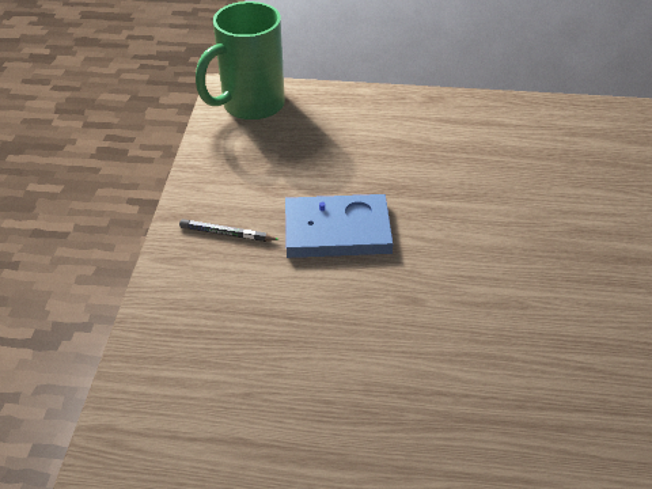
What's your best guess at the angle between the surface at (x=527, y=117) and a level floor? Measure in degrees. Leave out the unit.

0

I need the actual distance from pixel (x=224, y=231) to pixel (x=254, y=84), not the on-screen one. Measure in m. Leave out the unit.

0.18

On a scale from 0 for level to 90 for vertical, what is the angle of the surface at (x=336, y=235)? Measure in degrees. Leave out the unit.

0

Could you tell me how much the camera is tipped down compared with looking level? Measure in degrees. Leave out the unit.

46

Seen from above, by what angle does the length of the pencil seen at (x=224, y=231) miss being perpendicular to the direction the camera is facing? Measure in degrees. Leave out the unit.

13

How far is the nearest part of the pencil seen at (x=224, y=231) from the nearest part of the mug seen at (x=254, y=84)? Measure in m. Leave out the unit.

0.14

